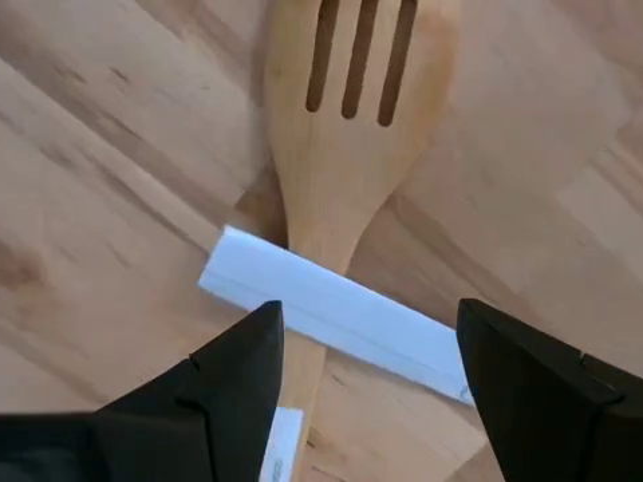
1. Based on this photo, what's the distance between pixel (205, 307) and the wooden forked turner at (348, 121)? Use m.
0.089m
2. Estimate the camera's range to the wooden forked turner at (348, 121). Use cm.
14.2cm
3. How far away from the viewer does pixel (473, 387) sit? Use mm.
95mm
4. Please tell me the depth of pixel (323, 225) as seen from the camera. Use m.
0.151m
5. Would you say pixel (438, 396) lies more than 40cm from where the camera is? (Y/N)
N
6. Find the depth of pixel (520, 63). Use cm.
14.3cm
